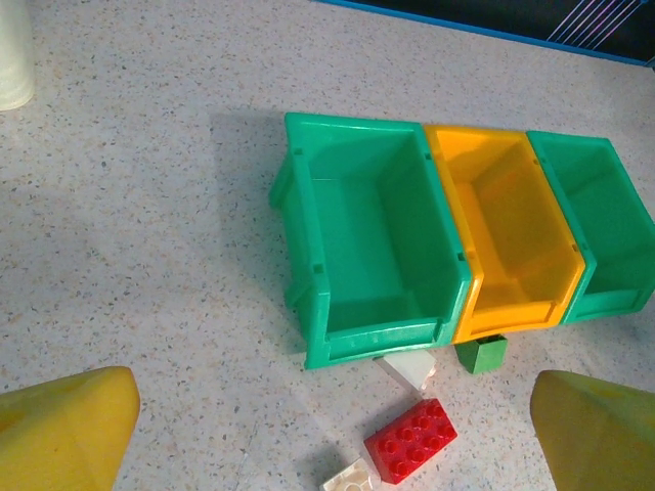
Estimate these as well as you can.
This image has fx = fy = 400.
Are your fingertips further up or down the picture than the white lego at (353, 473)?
up
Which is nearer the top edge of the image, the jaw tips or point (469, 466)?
the jaw tips
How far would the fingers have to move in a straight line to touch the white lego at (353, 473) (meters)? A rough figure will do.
0.21
